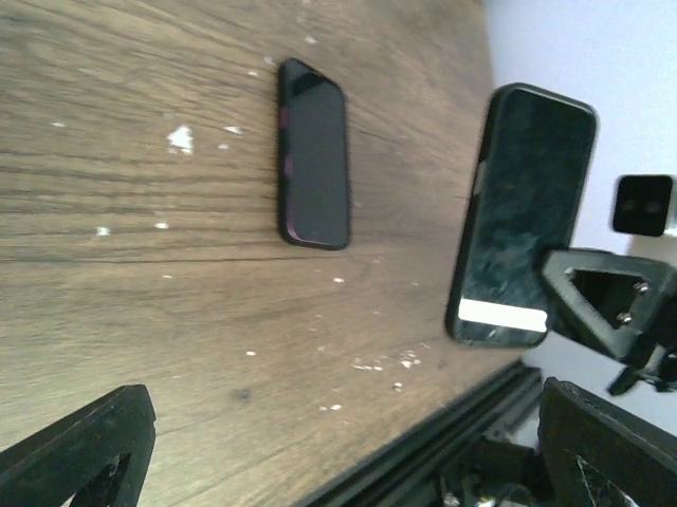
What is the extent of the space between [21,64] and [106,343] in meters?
0.143

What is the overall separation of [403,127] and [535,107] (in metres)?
0.257

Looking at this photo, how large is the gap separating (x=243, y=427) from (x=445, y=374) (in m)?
0.286

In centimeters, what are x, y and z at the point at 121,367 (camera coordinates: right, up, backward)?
(-11.8, -5.8, -21.8)

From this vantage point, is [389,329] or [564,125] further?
[389,329]

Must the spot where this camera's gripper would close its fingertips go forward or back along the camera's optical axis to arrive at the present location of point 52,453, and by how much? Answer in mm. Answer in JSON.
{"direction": "back", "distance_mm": 32}

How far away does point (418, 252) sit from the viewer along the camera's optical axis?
18.37 inches

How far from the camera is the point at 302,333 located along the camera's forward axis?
0.320 m

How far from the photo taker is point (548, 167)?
0.237m

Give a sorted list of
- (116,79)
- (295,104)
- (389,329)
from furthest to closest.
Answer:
(389,329)
(295,104)
(116,79)

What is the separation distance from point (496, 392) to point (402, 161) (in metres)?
0.362

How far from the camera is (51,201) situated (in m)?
0.202

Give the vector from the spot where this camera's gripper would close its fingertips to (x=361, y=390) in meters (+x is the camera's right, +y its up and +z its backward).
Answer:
(0.016, -0.083, -0.271)

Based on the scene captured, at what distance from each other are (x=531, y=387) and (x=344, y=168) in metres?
0.541

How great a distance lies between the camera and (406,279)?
0.443 metres

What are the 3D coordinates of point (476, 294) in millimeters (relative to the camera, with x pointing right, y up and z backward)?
(76, -21, -235)

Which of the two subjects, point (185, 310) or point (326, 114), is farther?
point (326, 114)

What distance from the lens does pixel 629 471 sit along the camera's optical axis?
0.065 meters

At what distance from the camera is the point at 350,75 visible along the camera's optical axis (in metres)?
0.406

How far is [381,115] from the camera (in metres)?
0.441

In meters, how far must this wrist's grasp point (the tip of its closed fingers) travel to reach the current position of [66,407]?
0.172

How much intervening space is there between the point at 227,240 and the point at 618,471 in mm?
247

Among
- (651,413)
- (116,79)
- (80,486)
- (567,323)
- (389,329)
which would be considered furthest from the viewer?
(651,413)

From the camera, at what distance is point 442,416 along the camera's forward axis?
472mm

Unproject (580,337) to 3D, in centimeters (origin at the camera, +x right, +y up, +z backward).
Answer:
(15.7, -5.3, -27.2)

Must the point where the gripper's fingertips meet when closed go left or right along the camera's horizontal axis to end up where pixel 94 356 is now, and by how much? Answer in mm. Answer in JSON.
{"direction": "left", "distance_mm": 127}

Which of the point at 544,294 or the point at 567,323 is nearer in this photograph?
the point at 544,294
